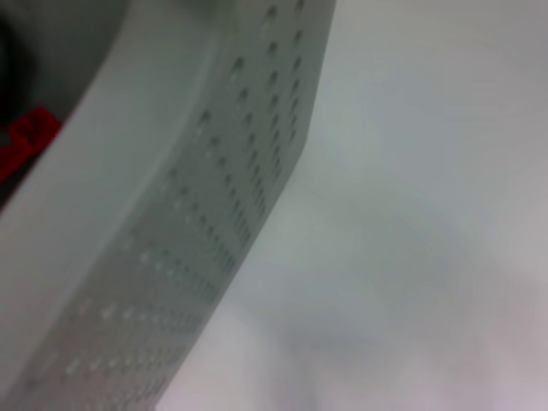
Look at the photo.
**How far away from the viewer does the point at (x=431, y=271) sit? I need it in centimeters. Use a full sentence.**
The point at (x=431, y=271) sits 19.7 cm from the camera.

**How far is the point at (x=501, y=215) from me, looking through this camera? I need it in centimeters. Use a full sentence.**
The distance between the lens and the point at (x=501, y=215) is 20.1 cm.

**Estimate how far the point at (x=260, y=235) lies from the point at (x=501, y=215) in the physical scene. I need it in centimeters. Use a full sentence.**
In the real scene, the point at (x=501, y=215) and the point at (x=260, y=235) are separated by 9.2 cm, point to point.

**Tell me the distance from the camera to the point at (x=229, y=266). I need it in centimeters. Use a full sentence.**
The point at (x=229, y=266) sits 17.0 cm from the camera.

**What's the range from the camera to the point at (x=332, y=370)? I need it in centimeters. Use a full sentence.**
The distance between the lens and the point at (x=332, y=370) is 19.0 cm.

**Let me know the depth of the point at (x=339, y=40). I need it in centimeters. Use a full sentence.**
The range from the camera to the point at (x=339, y=40) is 21.9 cm.

